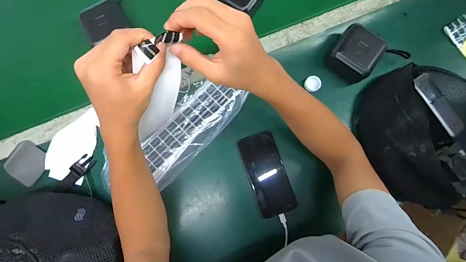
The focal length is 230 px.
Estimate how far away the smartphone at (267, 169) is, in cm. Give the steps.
Edge pixels: (253, 134), (281, 213)
Physical span parallel to the image plane ~ 16.7 cm
Span in pixels = sqrt((281 - 253)**2 + (213 - 134)**2) = 84 px
Distance = focal length * physical span / span in pixels = 230 * 16.7 / 84 = 45.7 cm
